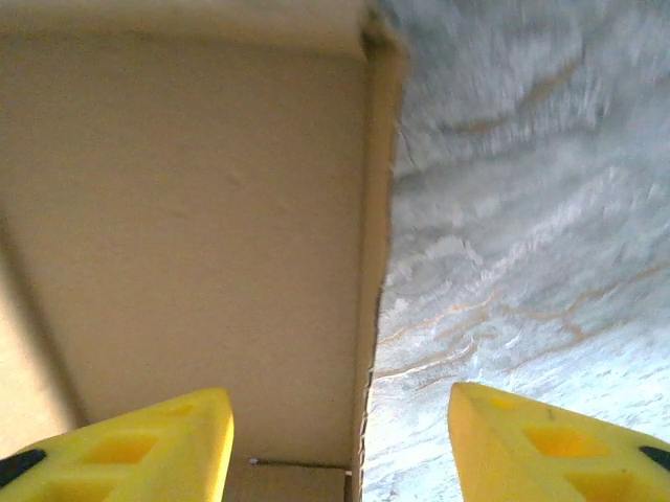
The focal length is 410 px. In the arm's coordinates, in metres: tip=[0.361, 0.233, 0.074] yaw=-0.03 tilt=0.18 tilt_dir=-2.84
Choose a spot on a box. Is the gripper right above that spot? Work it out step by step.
Box: pixel (199, 152)
Where the gripper would land: (367, 270)
Offset right in the picture ≈ -0.054 m
Offset up in the picture ≈ 0.042 m
Picture right, in the arm's axes = (cos(yaw), sin(yaw)) = (cos(-0.03), sin(-0.03)) = (1.000, -0.030)
Picture up, in the arm's axes = (-sin(yaw), cos(yaw)) = (0.030, 1.000)
Move = offset right * picture right + offset up * picture up = -0.054 * (1.000, -0.030) + 0.042 * (0.030, 1.000) = (-0.053, 0.044) m
Goal = tip + move = (0.361, 0.233) + (-0.053, 0.044) = (0.308, 0.277) m
Length of the move = sqrt((-0.053)^2 + 0.044^2) = 0.069 m
Lined up (within 0.02 m)? 0.069 >= 0.02, so no
